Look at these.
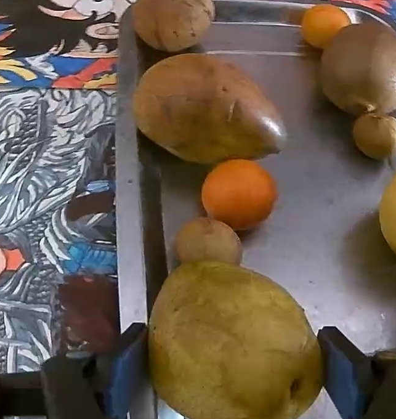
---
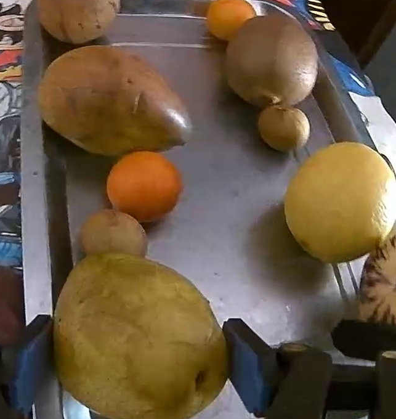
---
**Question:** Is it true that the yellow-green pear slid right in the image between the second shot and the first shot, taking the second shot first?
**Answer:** yes

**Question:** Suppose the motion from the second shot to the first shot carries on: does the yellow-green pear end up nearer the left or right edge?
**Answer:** right

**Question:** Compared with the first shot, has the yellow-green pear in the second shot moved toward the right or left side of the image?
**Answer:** left

